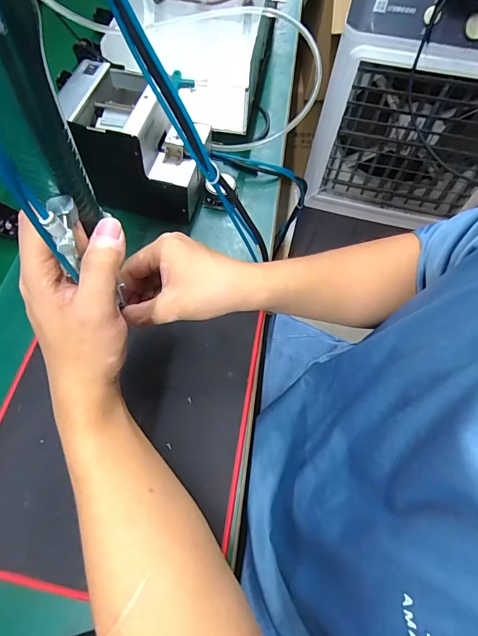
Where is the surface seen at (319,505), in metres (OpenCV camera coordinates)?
(0.071, 0.166, 0.366)

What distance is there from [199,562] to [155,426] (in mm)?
170

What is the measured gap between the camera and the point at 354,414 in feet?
1.16

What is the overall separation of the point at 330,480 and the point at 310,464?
0.148 feet

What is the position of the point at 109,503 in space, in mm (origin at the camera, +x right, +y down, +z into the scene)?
(-85, 119, 254)

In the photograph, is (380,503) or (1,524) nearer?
(380,503)

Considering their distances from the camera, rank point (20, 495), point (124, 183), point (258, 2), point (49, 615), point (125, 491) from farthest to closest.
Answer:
point (258, 2) → point (124, 183) → point (20, 495) → point (49, 615) → point (125, 491)

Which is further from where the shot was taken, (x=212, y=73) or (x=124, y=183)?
(x=212, y=73)

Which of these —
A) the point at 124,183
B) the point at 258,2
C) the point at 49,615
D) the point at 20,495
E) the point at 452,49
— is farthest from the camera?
the point at 452,49

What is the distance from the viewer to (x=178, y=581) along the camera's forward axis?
0.819 feet

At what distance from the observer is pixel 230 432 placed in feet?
1.42

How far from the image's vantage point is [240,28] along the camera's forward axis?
60.8 centimetres

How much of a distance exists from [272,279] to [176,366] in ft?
0.55

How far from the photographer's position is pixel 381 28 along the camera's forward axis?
64.4 cm

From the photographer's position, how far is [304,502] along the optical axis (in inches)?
15.49

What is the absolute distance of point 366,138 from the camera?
0.84 meters

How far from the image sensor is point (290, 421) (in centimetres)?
46.7

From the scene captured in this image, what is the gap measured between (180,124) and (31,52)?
0.473ft

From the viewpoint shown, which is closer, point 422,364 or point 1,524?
point 422,364

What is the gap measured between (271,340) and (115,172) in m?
0.33

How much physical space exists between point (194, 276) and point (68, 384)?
139mm

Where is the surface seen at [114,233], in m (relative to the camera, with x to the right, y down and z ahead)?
(-0.082, -0.056, 0.241)

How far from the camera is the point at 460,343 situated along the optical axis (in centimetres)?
25.2
